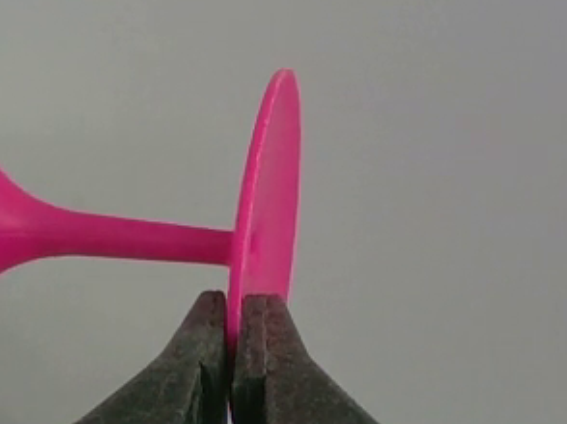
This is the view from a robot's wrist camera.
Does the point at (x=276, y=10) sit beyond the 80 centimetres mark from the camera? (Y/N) N
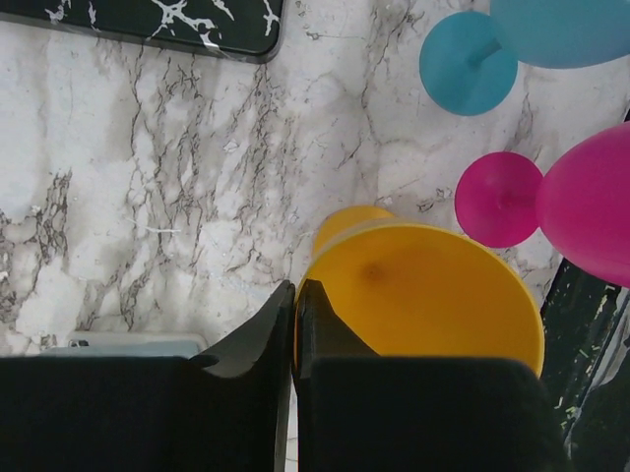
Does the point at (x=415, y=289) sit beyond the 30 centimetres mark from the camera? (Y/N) N
